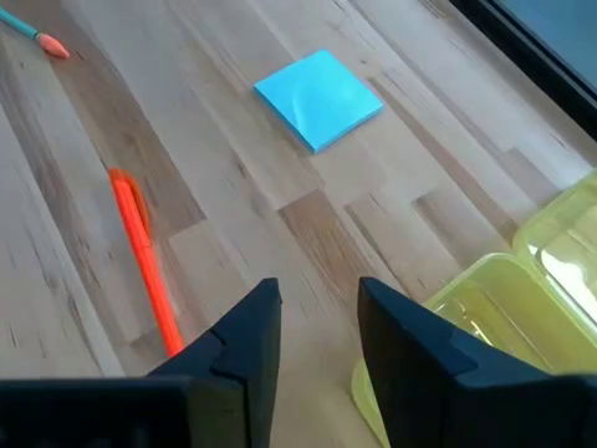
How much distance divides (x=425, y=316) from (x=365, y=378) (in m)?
0.181

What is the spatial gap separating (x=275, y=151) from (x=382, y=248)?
10.7 centimetres

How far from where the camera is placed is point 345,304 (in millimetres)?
263

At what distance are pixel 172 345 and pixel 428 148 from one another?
240 millimetres

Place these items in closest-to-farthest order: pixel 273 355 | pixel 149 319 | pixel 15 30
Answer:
1. pixel 273 355
2. pixel 149 319
3. pixel 15 30

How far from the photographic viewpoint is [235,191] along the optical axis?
28.7cm

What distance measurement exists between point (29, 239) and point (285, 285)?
168 mm

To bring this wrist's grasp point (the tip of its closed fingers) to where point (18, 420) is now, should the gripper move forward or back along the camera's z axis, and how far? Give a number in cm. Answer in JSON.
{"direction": "back", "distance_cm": 7.5}

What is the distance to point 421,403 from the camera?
0.225 feet

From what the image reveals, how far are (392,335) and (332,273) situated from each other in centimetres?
19.1

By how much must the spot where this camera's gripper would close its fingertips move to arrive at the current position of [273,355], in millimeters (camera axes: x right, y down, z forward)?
(-13, 8, -27)

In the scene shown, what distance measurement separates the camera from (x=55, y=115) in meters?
0.293

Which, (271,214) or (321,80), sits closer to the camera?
(271,214)

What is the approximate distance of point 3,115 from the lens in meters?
0.288

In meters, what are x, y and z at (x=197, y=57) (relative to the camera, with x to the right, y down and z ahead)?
(-0.085, -0.139, 0.334)

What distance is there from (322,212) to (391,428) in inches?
8.36

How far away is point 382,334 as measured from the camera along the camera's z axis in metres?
0.085

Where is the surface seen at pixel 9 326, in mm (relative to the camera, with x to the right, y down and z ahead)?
(-171, 61, 230)

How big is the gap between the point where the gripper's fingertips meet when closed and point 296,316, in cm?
15.2

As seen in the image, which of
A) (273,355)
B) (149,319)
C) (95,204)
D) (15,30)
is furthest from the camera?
(15,30)

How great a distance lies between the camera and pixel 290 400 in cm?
23.5

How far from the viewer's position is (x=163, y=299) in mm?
245

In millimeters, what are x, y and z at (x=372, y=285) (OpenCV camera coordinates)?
(18, 15, 99)

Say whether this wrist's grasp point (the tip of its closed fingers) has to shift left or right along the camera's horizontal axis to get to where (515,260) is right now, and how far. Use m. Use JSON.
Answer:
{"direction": "right", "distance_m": 0.128}

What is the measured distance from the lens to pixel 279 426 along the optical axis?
0.228 metres

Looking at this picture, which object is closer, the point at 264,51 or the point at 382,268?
the point at 382,268

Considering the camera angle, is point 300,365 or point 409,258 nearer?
point 300,365
